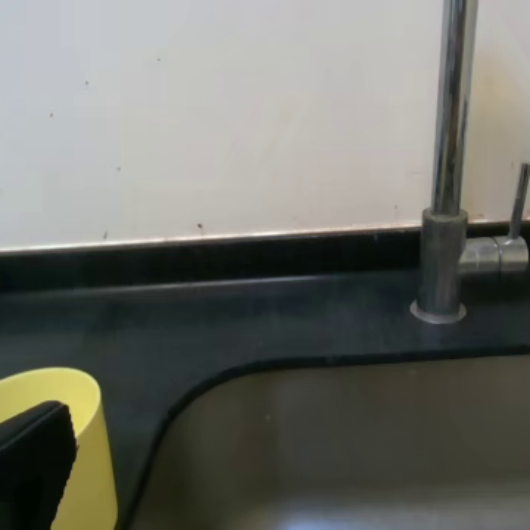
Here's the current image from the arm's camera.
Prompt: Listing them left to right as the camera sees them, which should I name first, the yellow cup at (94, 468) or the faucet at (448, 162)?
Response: the yellow cup

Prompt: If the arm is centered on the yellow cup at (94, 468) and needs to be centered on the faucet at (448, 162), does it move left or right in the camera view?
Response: right

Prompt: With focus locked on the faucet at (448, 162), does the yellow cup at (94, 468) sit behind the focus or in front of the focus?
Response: in front of the focus

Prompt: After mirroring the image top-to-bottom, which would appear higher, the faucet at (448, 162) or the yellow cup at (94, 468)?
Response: the yellow cup

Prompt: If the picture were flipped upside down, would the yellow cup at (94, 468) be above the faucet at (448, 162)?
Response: yes

